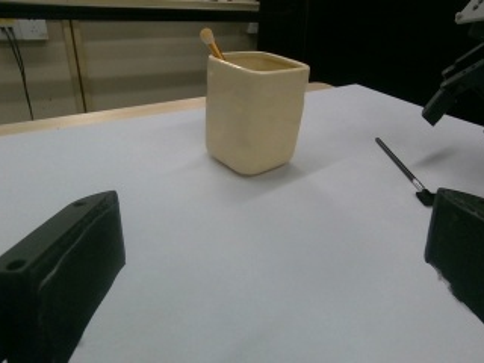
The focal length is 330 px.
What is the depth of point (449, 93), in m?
0.384
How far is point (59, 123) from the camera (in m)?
0.470
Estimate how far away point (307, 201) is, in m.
0.320
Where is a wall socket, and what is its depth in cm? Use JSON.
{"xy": [29, 27], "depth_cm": 116.1}
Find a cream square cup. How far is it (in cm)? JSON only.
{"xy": [256, 80], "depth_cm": 28.8}
